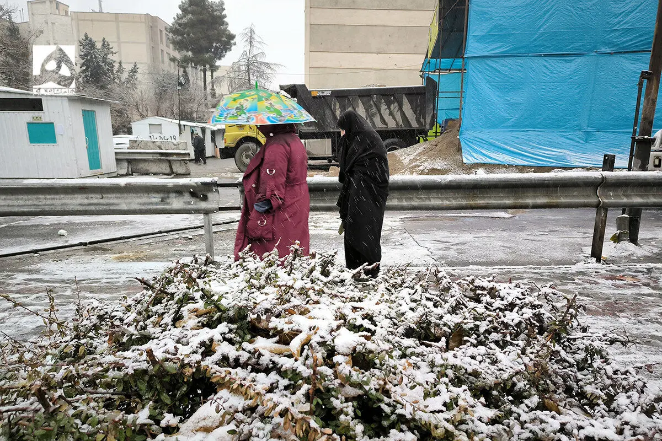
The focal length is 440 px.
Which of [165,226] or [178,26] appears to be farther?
[178,26]

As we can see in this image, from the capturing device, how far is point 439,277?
2152mm

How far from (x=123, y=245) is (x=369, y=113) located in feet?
42.8

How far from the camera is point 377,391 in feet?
4.40

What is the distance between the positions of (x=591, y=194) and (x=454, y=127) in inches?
469

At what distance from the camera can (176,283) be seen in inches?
69.7

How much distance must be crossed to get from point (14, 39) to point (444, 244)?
4149 cm

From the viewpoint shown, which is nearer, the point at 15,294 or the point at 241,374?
the point at 241,374

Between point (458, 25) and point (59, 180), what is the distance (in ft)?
57.0

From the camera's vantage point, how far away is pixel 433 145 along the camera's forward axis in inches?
558

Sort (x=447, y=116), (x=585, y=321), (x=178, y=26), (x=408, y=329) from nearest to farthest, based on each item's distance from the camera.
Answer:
(x=408, y=329) < (x=585, y=321) < (x=447, y=116) < (x=178, y=26)

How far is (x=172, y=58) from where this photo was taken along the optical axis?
178 ft

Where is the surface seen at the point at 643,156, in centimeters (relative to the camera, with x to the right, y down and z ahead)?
(394, -81, 560)

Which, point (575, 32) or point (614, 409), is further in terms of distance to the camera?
point (575, 32)

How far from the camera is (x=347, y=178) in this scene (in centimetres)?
431

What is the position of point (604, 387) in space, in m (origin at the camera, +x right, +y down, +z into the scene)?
(0.99, 0.61, 1.61)

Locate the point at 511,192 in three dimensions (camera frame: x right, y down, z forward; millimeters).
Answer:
(2058, -325, 5066)

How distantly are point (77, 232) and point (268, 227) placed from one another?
504cm

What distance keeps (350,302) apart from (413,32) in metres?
56.4

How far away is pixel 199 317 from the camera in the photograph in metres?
1.57

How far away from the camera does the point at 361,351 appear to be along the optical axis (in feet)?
4.67

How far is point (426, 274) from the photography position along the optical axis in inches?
88.0

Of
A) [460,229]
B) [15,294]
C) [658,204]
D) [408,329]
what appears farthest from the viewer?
[460,229]
